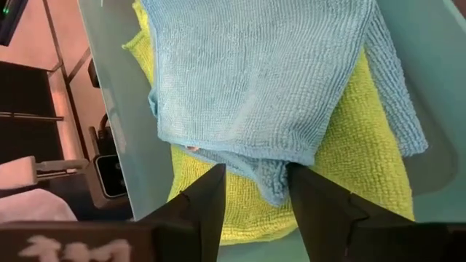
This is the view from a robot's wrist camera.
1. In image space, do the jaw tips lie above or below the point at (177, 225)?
Above
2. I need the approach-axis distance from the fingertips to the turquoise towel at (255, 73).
3.7 centimeters
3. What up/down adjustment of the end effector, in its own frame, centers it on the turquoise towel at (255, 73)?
Up: 4.1 centimeters
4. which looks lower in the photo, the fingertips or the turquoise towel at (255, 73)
The fingertips
